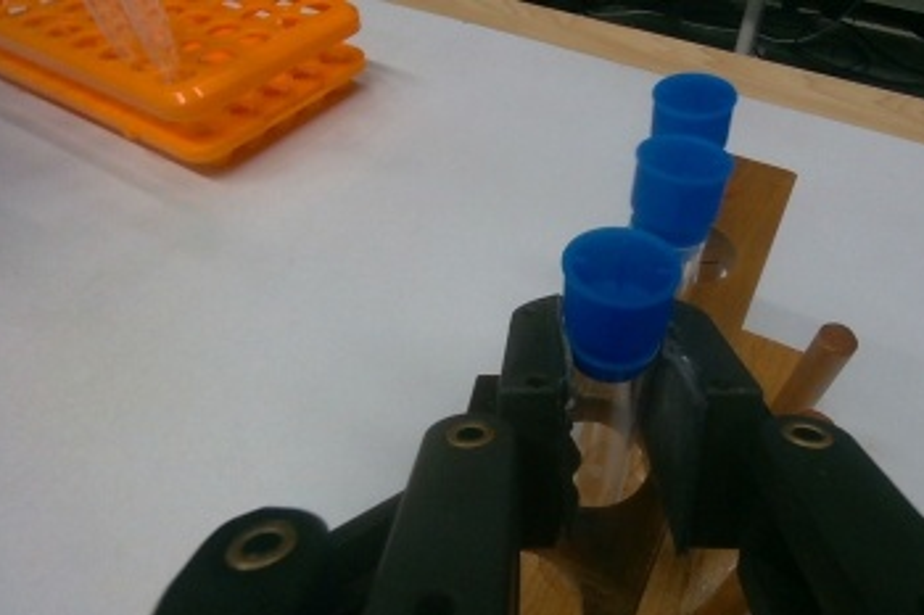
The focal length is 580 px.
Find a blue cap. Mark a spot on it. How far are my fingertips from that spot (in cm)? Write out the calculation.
Where the fingertips would meet: pixel (593, 349), depth ≈ 11.2 cm
Blue cap: pixel (682, 170), depth ≈ 8.0 cm
Forward = object depth - fingertip depth = 8.0 - 11.2 = -3.2 cm
Right of the fingertips ≈ 1.0 cm
Down from the fingertips ≈ -2.7 cm
Distance = √(forward² + right² + down²) = √((-3.2)² + 1.0² + (-2.7)²) = 4.3 cm
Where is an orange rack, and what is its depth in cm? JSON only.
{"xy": [267, 67], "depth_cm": 28.4}
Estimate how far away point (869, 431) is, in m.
0.203
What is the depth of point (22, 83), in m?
0.329
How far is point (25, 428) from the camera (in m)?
0.202
